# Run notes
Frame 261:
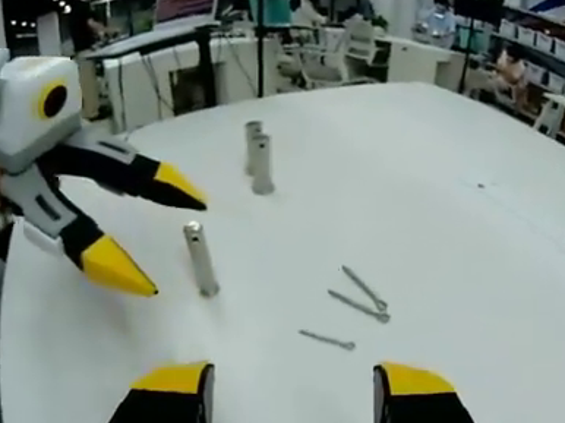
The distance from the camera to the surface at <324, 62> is 2.439 m.
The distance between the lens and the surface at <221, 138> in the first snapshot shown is 0.485 m.
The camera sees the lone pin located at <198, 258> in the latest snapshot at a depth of 0.208 m.
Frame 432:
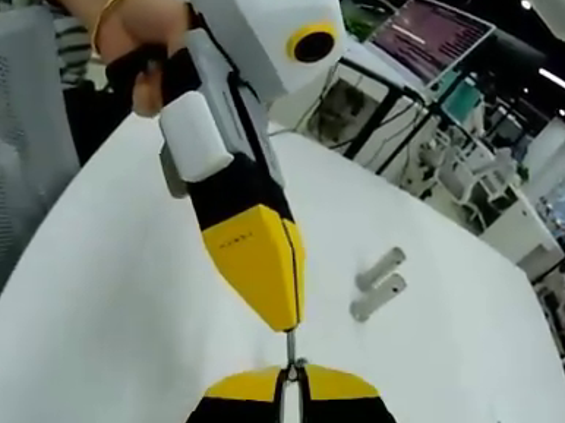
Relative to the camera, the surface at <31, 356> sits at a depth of 0.137 m.
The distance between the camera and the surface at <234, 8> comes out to 0.115 m.
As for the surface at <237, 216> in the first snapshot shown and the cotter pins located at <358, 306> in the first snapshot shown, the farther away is the surface at <237, 216> in the first snapshot shown.
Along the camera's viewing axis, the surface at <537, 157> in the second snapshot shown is 4.298 m out.
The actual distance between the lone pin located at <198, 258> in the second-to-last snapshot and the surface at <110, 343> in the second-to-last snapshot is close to 0.097 m.
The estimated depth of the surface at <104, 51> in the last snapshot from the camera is 0.149 m.
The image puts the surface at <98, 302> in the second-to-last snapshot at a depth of 0.220 m.
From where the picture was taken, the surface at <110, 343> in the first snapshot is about 0.190 m away.
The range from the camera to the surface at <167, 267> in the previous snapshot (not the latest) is 0.256 m.
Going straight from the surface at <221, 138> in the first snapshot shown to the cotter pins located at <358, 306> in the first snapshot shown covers 0.359 m.
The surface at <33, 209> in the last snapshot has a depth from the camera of 0.221 m.
